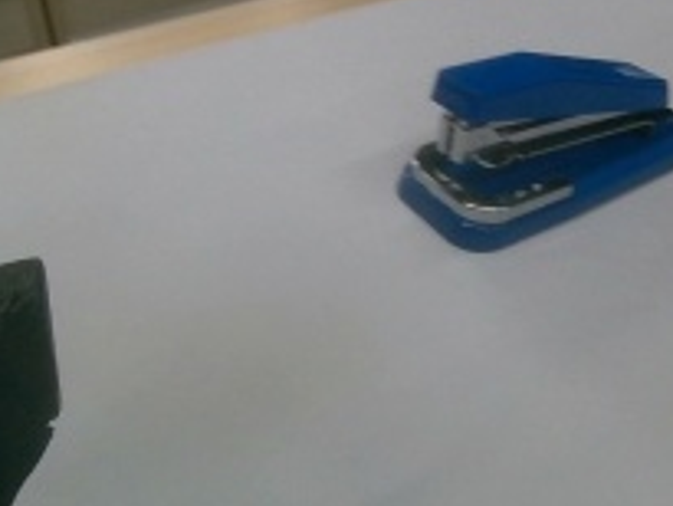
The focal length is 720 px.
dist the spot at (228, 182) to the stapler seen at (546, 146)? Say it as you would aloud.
One hundred thirty-two millimetres.
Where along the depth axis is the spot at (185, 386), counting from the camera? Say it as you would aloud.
Two hundred twenty-three millimetres.
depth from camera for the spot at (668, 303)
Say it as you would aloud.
Two hundred fifty-four millimetres.
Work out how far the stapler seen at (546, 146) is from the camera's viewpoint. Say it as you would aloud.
Two hundred eighty-five millimetres.
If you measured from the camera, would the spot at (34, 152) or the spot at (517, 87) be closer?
The spot at (517, 87).
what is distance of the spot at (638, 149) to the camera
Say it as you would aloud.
Three hundred ten millimetres.
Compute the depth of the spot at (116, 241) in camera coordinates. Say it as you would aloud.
Two hundred seventy-six millimetres.
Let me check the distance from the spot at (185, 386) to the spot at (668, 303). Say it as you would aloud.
One hundred sixty-seven millimetres.
